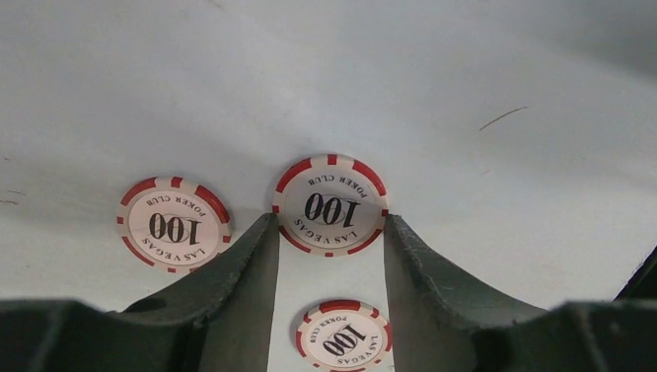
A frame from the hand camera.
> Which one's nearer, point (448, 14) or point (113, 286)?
From the camera's viewpoint, the closer of point (448, 14) and point (113, 286) is point (448, 14).
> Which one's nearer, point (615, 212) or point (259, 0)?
From the camera's viewpoint, the closer of point (615, 212) and point (259, 0) is point (259, 0).
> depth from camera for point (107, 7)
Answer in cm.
The camera depth at point (107, 7) is 11.9 cm.
